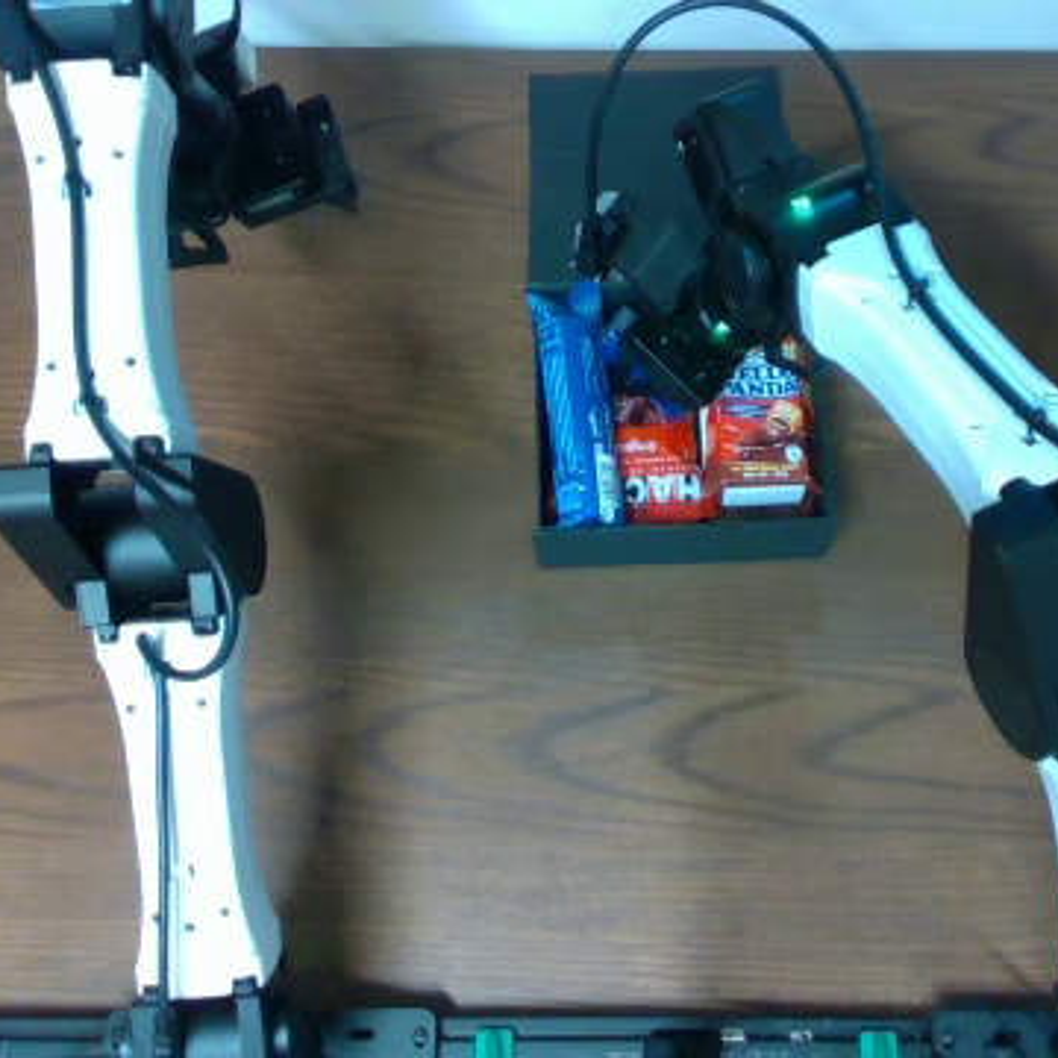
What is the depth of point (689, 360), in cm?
81.4
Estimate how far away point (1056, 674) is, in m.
0.532
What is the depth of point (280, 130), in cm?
77.4
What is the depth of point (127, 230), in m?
0.596
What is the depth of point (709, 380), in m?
0.819
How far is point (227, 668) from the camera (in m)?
0.681
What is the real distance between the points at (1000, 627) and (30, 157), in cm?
46.8
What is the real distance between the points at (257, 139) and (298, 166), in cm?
2.9
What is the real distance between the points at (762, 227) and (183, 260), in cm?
37.0
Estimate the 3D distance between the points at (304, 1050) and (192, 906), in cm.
11.2
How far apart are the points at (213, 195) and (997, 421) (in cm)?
46.1
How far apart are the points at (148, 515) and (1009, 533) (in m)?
0.366
